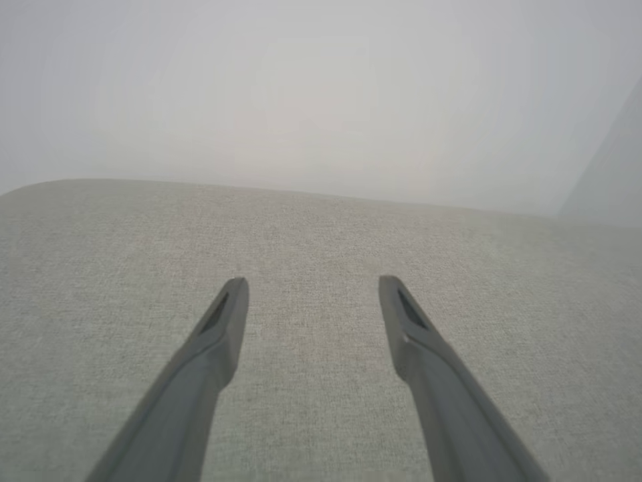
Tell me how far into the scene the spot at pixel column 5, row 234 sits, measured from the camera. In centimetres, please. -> 29.4
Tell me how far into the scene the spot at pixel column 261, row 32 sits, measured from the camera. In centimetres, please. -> 45.6
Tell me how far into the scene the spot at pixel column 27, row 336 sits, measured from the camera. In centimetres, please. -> 20.7
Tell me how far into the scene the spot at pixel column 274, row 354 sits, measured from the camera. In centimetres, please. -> 21.5
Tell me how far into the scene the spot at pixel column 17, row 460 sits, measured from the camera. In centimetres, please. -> 15.3
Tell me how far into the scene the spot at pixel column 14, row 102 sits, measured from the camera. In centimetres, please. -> 45.4
